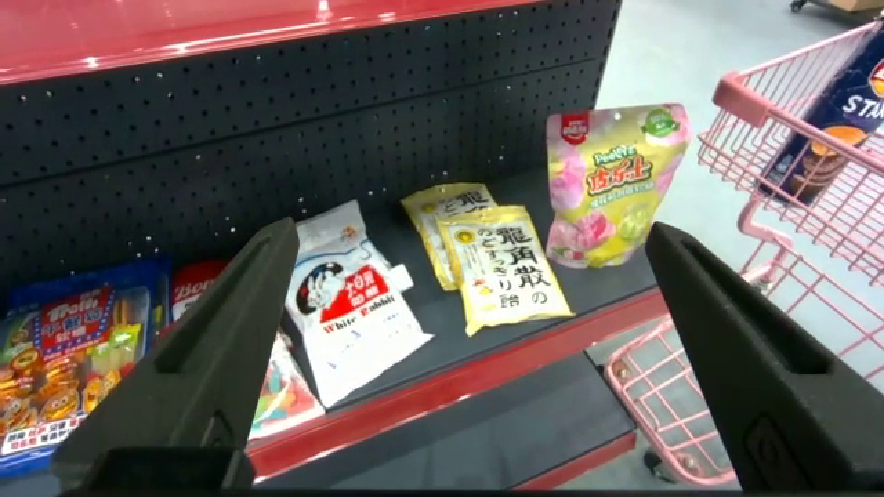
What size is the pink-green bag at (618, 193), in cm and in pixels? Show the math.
Actual size ≈ 20.0 cm
Opposite edges: (618, 108), (618, 264)
Size in the image = 264 - 108 = 156 px
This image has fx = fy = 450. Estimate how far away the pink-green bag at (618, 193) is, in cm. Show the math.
Distance = focal length × actual size / size in the image = 450 × 20.0 / 156 = 57.7 cm
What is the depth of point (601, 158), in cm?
51.8
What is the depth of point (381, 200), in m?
0.673
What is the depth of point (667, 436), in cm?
88.4
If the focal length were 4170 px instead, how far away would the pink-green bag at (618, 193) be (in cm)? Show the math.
Distance = focal length × actual size / size in the image = 4170 × 20.0 / 156 = 534.6 cm
